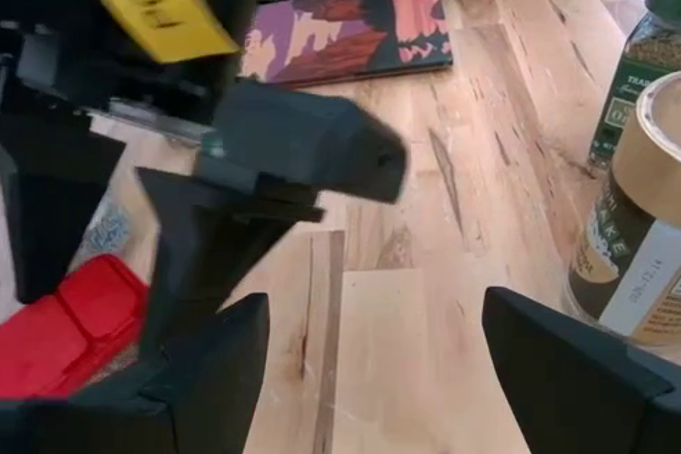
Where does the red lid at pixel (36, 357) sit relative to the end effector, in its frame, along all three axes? left 11.7 centimetres, down 3.9 centimetres and forward 3.7 centimetres
